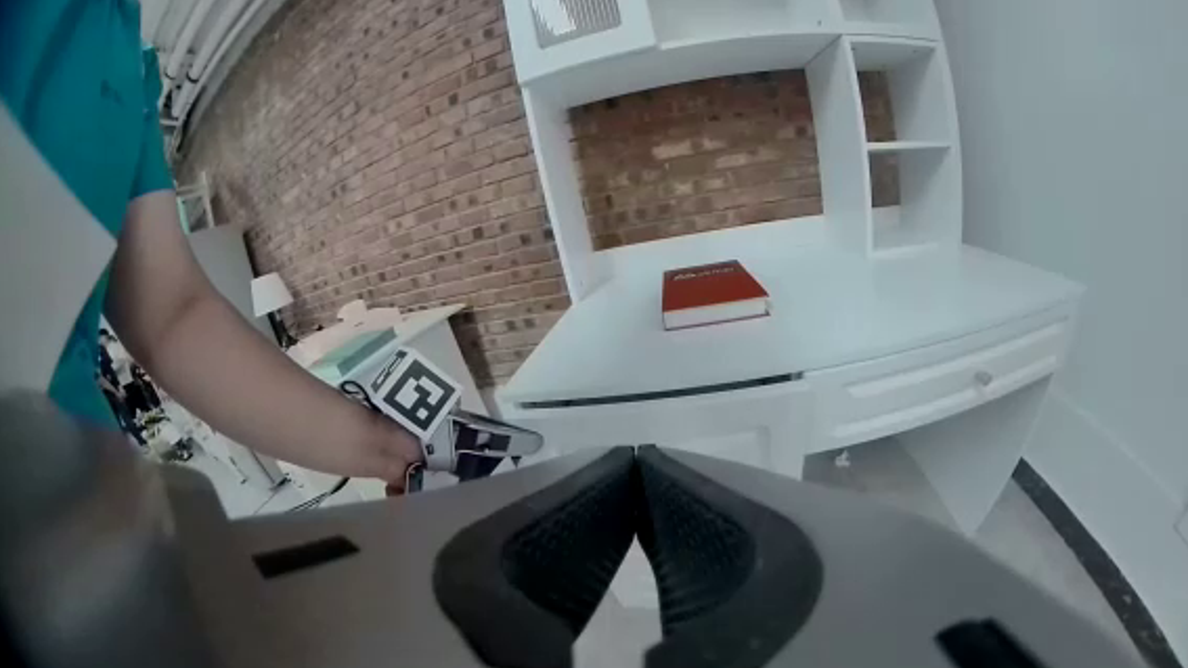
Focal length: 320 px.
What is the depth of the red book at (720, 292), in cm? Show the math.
Real span ≈ 17.4 cm
Edges: (662, 301), (761, 286)
Span in the image = √((761 − 662)² + (301 − 286)²) = 100 px
Distance from the camera = focal length × real span ÷ span in the image = 320 × 17.4 ÷ 100 = 55.7 cm
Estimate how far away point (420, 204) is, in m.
1.02
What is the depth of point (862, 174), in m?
0.59
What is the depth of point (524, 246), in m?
1.03
